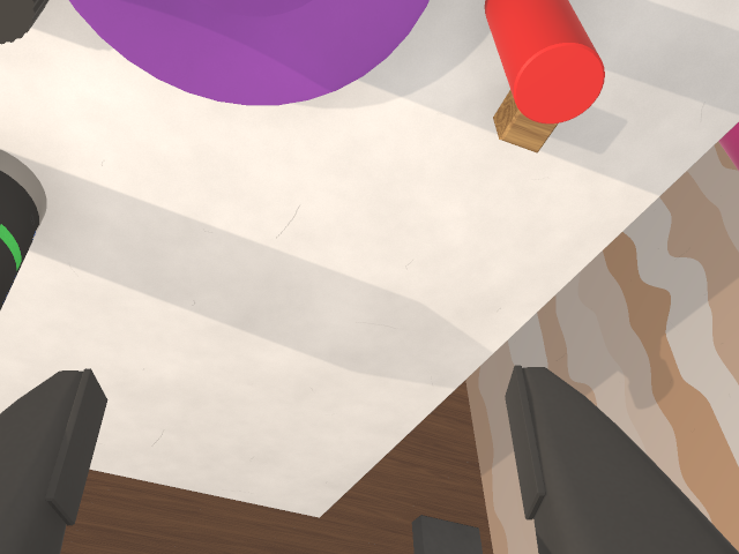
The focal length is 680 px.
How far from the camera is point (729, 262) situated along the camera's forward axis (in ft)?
2.086

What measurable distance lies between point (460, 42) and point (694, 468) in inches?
17.83

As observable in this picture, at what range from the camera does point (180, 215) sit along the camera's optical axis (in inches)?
16.23

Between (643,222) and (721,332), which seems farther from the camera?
(643,222)

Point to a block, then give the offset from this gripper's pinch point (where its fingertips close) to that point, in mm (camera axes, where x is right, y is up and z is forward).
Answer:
(520, 127), offset (89, 97, 214)

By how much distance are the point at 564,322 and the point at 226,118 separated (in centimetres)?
56.8

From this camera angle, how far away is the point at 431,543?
2696 millimetres

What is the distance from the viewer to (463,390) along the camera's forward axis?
2159mm

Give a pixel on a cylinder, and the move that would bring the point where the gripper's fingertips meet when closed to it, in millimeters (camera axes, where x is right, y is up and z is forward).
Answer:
[545,58], offset (80, 104, 127)

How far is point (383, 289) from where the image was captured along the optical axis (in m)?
0.464

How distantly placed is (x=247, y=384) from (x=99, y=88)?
263 millimetres

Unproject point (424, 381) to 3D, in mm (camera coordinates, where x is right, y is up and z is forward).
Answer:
(43, -83, 541)

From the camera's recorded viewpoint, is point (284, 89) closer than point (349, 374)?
Yes

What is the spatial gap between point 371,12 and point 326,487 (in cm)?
47.6

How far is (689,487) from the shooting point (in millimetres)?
596

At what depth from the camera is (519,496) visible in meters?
0.792

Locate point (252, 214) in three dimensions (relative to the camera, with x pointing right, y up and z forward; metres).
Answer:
(-0.071, 0.038, 0.413)

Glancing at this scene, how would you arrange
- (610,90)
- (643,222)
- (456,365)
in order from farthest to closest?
(643,222)
(456,365)
(610,90)

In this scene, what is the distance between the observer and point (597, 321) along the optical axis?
0.769m
